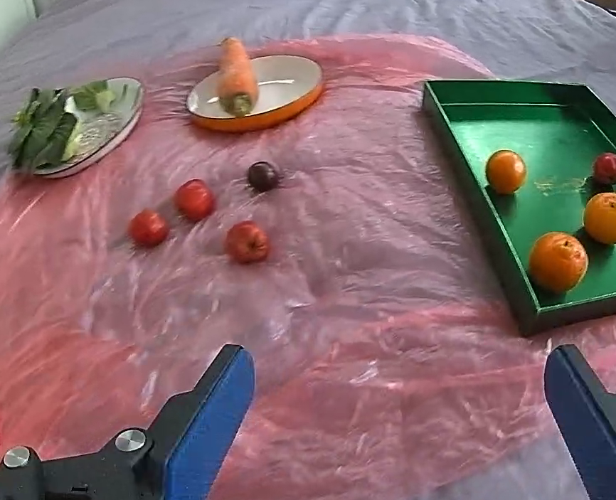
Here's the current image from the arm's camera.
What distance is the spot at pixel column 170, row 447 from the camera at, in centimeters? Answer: about 7.9 cm
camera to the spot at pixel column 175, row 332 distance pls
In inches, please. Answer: about 11.7 in
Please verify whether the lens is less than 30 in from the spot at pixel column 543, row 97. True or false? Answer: true
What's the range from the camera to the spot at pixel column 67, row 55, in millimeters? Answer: about 710 mm
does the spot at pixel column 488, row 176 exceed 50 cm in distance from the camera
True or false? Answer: false
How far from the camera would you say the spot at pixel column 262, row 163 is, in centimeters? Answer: about 38.3 cm
